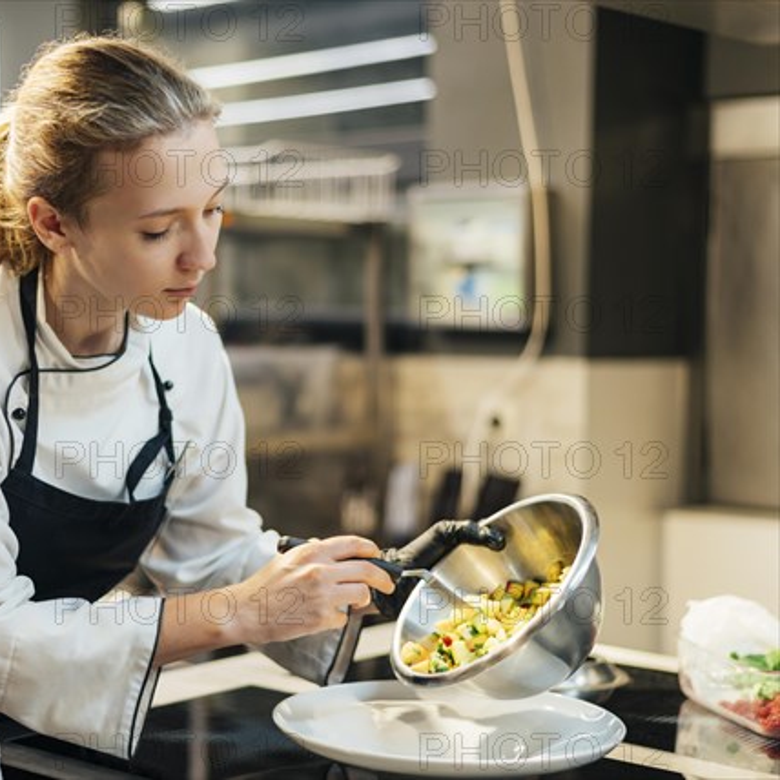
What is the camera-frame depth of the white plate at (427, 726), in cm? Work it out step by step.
Edge pixels: (273, 717), (622, 742)
Real span across the view ≈ 35.3 cm
Span in the image = sqrt((622 - 273)^2 + (742 - 717)^2) = 350 px
Focal length ≈ 1410 px
Distance = focal length * real span / span in the image = 1410 * 35.3 / 350 = 142.2 cm
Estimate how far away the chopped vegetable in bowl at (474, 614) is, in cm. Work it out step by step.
Edge pixels: (400, 657), (569, 568)
Real span across the view ≈ 19.8 cm
Span in the image = sqrt((569 - 400)^2 + (657 - 568)^2) = 191 px
Distance = focal length * real span / span in the image = 1410 * 19.8 / 191 = 146.2 cm
